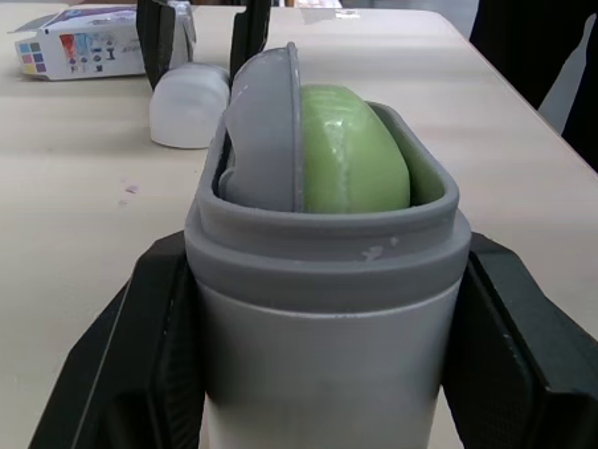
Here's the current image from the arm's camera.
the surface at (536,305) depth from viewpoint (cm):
7.0
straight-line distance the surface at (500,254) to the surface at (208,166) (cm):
4.6
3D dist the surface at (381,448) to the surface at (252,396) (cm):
2.2
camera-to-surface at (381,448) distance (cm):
8.0
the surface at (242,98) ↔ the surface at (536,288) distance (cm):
4.9
